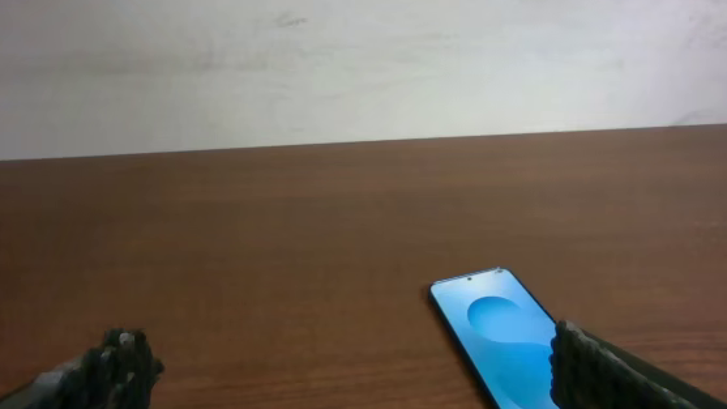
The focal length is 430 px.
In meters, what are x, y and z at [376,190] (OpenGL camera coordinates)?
(0.015, 0.017, -0.502)

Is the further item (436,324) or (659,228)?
(659,228)

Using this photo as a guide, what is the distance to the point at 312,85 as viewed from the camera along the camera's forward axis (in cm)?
56.8

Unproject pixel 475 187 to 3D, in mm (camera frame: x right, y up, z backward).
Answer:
(132, 20, -501)

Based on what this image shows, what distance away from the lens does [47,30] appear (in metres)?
0.512

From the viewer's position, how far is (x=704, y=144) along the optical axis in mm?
576

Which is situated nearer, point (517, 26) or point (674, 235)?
point (674, 235)

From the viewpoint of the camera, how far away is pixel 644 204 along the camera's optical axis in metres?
0.455

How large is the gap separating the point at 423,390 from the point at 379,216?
21.0cm

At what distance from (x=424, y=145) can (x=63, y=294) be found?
1.489ft

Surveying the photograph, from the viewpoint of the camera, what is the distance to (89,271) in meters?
0.390

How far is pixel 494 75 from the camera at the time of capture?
1.885 feet

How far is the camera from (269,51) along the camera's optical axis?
541mm

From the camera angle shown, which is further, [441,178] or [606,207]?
[441,178]

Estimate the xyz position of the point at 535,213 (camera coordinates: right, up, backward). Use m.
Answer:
(0.181, -0.010, -0.448)

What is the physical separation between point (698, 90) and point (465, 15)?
1.193ft

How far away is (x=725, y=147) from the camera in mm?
570

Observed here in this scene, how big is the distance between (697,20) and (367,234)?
0.523 meters

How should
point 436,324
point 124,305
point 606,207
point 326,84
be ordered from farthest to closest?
1. point 326,84
2. point 606,207
3. point 124,305
4. point 436,324

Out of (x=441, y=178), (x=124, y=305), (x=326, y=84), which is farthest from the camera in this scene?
(x=326, y=84)

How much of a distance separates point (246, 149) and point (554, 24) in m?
0.449

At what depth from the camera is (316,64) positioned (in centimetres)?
55.4

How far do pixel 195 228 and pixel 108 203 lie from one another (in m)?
0.135
